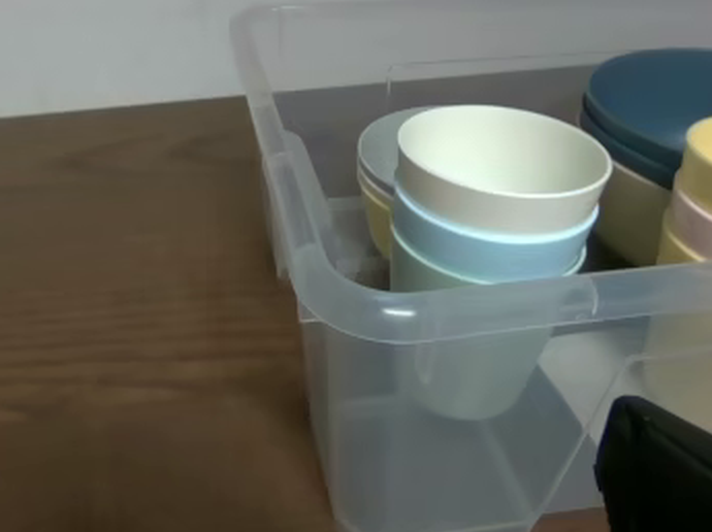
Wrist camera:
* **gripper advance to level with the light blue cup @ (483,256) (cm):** 13
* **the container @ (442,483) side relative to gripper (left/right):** right
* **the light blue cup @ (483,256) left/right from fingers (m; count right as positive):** +0.08
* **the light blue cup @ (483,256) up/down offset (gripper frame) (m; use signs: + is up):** -0.05
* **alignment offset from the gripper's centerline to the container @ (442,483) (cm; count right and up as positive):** (+6, -12)
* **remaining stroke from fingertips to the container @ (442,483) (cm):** 9
